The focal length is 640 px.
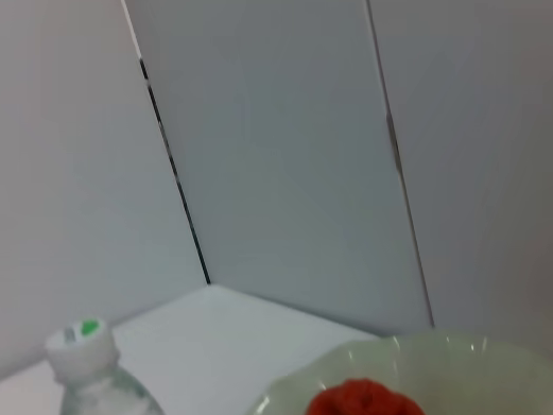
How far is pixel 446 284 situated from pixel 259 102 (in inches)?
10.24

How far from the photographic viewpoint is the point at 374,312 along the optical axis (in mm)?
628

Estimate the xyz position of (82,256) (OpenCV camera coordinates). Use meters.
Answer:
(-0.244, 0.062, 0.810)

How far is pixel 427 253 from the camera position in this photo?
0.540 meters

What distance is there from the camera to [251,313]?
0.762 meters

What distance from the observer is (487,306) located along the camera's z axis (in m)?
0.507

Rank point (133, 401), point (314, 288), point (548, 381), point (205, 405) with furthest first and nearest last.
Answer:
1. point (314, 288)
2. point (205, 405)
3. point (548, 381)
4. point (133, 401)

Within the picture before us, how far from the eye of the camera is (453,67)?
452 mm

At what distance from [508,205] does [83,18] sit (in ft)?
1.812

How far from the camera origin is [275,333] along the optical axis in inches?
27.17

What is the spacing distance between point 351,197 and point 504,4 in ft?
0.759

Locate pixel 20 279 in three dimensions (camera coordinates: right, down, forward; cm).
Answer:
(-30.6, 8.7, 77.4)

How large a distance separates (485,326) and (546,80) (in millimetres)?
208

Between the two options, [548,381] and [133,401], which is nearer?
[133,401]

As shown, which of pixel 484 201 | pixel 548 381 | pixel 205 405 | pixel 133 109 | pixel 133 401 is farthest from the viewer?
pixel 133 109

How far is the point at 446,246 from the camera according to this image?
0.519 metres

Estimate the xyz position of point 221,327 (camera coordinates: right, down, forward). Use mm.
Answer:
(-64, 140, 743)

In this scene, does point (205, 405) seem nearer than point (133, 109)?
Yes

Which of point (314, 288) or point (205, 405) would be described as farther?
point (314, 288)

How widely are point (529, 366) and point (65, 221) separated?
57.1 centimetres

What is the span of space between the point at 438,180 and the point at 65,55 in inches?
19.20

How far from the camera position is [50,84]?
0.764m

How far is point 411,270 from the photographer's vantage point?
1.844 ft
